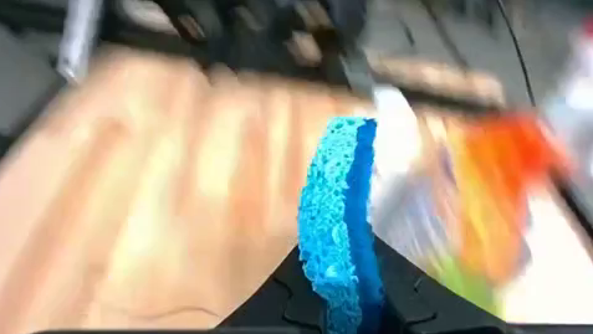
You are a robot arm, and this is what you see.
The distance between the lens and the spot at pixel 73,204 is 16.2in.
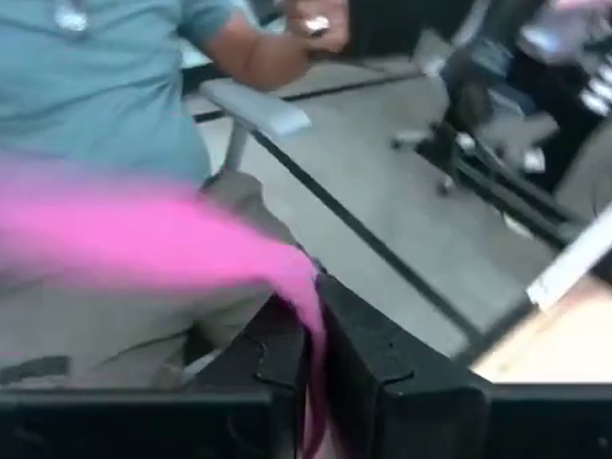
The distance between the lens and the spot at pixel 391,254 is 69.0in.
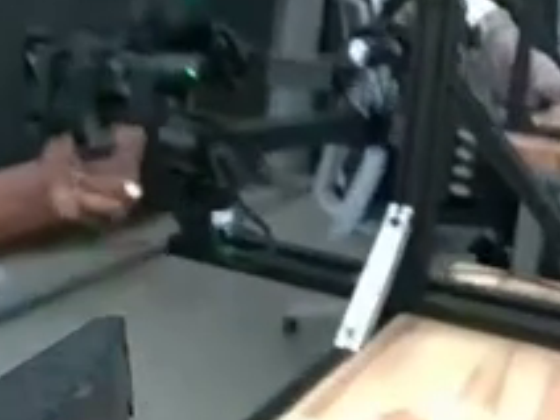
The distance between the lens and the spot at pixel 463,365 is 28.7in.
